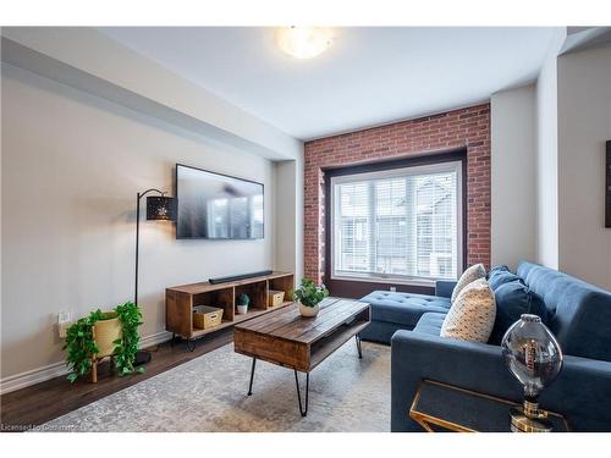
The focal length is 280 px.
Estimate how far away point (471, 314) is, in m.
1.473
